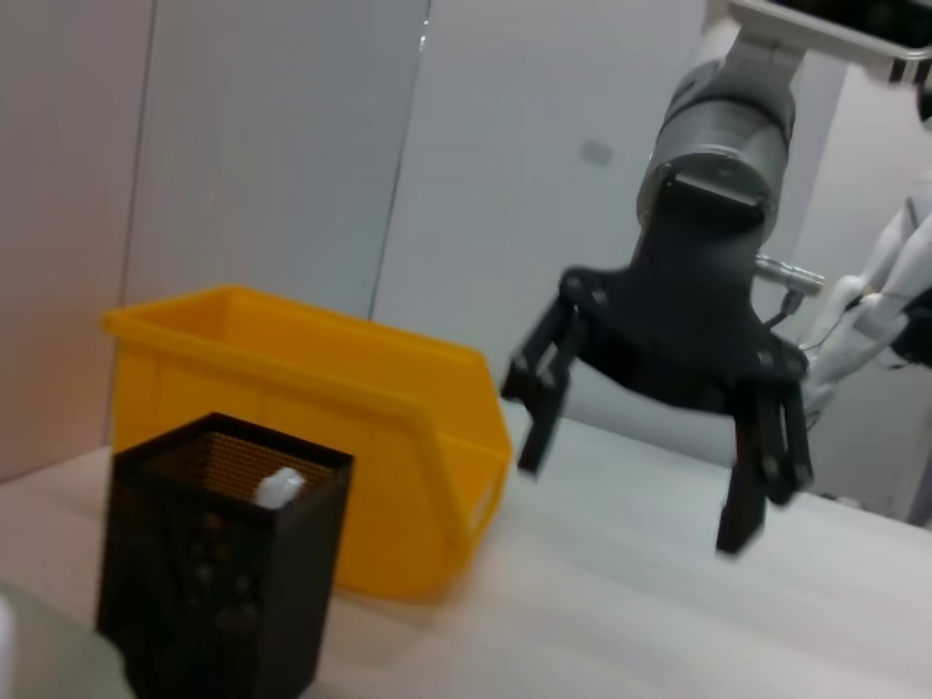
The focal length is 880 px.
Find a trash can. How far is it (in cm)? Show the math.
Pixel: (219, 581)
Endpoints: (105, 546), (333, 577)
Apparent span = √((333 − 105)² + (577 − 546)²) = 230 px
Real span ≈ 9.5 cm
Distance = focal length × real span ÷ apparent span = 880 × 9.5 ÷ 230 = 36.3 cm
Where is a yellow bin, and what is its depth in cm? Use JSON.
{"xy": [405, 401], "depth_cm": 44.1}
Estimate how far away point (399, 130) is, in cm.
91.0
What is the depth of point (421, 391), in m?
0.58
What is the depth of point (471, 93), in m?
0.90
